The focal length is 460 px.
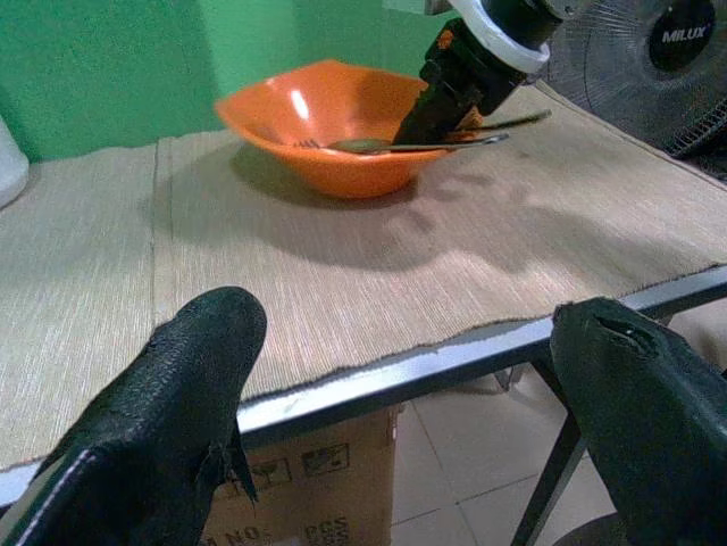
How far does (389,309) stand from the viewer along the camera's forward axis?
255 millimetres

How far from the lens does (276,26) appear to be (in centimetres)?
40.4

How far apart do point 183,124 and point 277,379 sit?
0.303 metres

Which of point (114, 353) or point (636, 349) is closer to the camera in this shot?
point (636, 349)

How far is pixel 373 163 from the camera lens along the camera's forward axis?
10.80 inches

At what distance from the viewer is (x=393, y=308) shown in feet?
0.838

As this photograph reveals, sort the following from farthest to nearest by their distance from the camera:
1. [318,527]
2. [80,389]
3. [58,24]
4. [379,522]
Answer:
[379,522] > [318,527] > [58,24] > [80,389]

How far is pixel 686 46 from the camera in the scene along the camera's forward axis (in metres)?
0.648

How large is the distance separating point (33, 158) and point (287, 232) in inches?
10.34

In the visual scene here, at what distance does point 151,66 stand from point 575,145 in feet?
1.198

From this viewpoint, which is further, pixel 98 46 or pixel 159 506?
pixel 98 46

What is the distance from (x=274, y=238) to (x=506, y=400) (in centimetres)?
71.5

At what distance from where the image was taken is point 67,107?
1.274ft

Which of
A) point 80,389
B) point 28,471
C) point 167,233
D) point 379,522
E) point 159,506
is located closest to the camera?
point 159,506

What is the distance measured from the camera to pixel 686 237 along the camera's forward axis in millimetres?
294

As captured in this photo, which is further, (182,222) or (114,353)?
(182,222)

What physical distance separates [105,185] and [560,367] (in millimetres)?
372

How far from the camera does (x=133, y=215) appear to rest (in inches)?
12.99

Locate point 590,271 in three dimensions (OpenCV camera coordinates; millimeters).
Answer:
(132, 0, 273)

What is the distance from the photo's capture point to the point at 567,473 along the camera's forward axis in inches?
20.47

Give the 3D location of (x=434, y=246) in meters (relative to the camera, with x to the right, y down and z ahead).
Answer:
(0.043, -0.016, 0.295)

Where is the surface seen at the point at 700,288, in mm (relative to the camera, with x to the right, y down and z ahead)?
(188, 9, 260)

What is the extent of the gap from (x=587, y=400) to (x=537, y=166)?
31.3cm
